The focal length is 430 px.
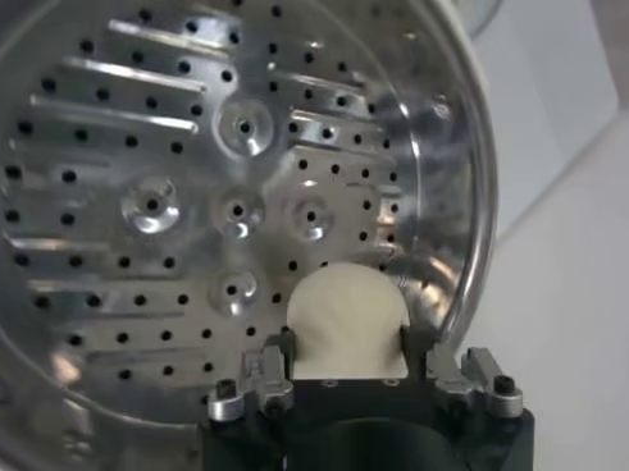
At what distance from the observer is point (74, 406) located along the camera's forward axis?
0.24 m

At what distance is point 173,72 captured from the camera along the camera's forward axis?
24.3 cm

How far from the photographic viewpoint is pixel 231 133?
0.855 feet

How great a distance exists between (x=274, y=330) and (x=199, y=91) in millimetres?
158

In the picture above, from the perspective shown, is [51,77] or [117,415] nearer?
[51,77]

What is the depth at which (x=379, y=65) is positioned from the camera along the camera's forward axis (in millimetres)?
294

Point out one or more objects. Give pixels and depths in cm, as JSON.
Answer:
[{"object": "baozi", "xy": [347, 320], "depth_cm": 23.3}, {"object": "perforated tray floor", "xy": [176, 206], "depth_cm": 25.4}]

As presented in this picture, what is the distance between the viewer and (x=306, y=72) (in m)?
0.28

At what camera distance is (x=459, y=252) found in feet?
0.92

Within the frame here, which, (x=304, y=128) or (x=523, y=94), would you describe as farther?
(x=523, y=94)

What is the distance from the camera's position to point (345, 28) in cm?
28.1

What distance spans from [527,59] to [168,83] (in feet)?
1.60

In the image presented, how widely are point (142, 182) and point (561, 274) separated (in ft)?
1.46

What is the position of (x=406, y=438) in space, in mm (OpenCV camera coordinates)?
(28, 62, 127)

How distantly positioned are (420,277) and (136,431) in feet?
0.68

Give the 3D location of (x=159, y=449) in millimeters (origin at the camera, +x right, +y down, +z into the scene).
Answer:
(-88, 122, 243)

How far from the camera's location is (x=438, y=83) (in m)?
0.26

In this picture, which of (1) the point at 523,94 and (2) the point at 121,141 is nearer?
(2) the point at 121,141
